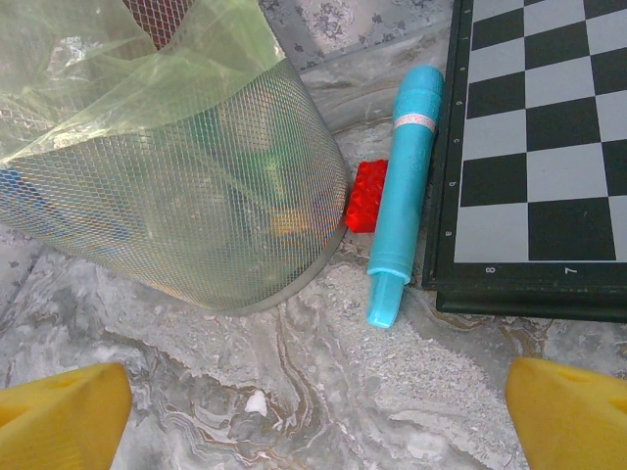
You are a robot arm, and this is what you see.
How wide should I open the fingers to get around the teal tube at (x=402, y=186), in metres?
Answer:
Roughly 0.031 metres.
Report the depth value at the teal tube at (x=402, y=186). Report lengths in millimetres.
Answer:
It's roughly 296 millimetres from the lens.
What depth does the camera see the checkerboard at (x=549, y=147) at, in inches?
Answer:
9.6 inches.
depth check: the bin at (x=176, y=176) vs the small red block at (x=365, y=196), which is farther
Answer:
The small red block is the farther one.
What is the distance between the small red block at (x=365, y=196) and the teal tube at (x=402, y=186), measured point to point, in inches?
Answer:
My estimate is 1.5 inches.
